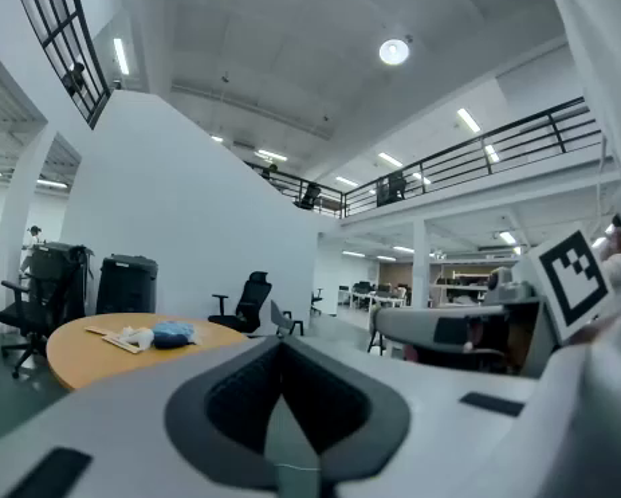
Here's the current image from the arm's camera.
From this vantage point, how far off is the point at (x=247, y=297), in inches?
104
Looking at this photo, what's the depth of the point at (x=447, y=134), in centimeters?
507
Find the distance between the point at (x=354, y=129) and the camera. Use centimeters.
530
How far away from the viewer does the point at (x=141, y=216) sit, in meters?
2.02
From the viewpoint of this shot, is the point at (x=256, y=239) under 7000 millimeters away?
Yes.
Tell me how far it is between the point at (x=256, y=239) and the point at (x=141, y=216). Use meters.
1.62
